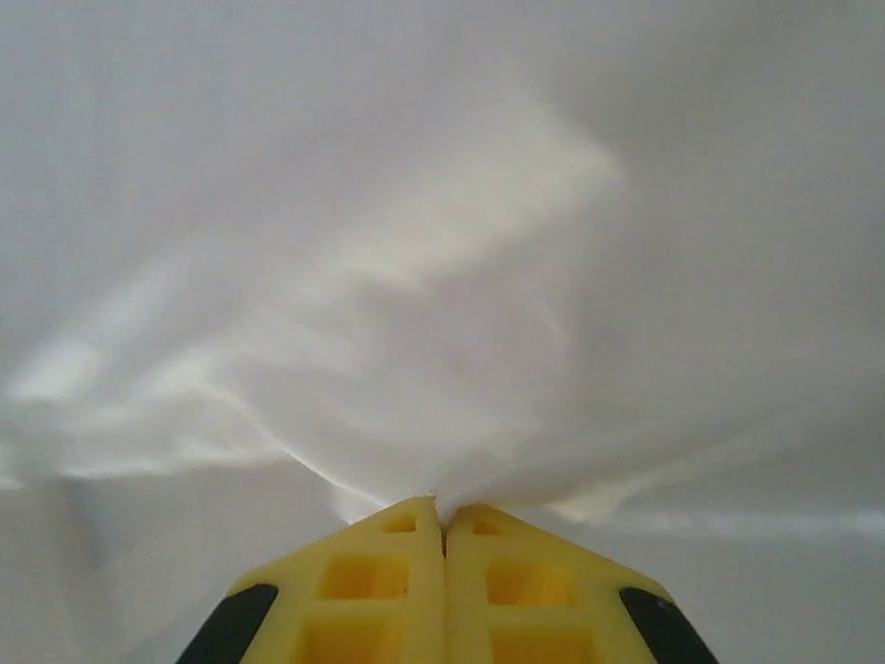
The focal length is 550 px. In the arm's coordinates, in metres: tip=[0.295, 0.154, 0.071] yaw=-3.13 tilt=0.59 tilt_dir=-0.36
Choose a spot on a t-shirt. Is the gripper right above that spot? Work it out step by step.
T-shirt: pixel (415, 277)
Where the gripper would land: (565, 411)
Error right in the picture: about -0.048 m
Error up in the picture: about 0.031 m
Picture right, in the arm's axes = (cos(yaw), sin(yaw)) = (cos(-3.13), sin(-3.13)) = (-1.000, -0.012)
Picture up, in the arm's axes = (-sin(yaw), cos(yaw)) = (0.012, -1.000)
Move = error right * picture right + error up * picture up = -0.048 * (-1.000, -0.012) + 0.031 * (0.012, -1.000) = (0.048, -0.030) m
Target = tip + move = (0.295, 0.154) + (0.048, -0.030) = (0.343, 0.124) m
Distance to move = sqrt(0.048^2 + (-0.030)^2) = 0.057 m
Lined up (within 0.02 m)? 0.057 >= 0.02, so no
